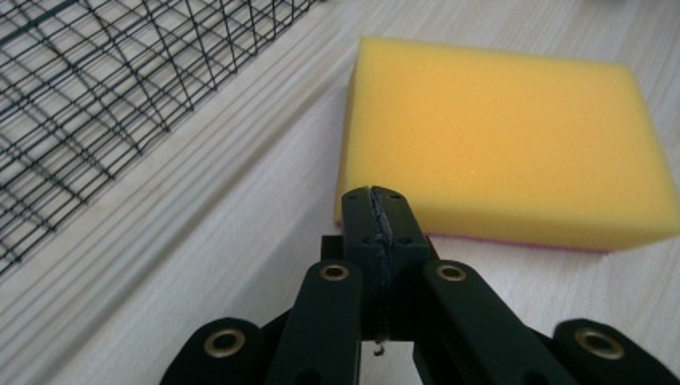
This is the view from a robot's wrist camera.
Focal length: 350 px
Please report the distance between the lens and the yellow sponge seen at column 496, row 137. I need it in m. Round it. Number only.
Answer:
0.13
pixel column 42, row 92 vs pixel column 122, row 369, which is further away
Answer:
pixel column 42, row 92
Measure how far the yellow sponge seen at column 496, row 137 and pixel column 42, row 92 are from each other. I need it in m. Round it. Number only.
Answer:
0.18
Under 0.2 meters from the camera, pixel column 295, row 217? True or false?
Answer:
True.
